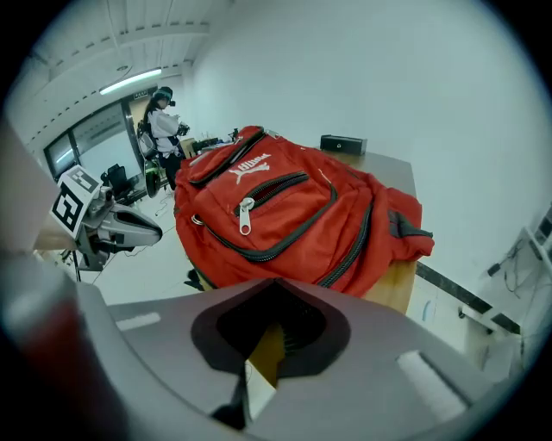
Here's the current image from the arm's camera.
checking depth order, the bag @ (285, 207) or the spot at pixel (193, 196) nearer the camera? The bag @ (285, 207)
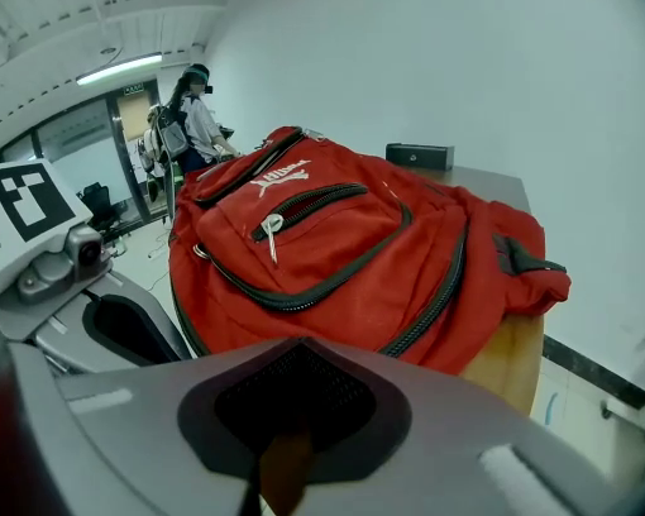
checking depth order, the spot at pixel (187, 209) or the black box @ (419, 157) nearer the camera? The spot at pixel (187, 209)
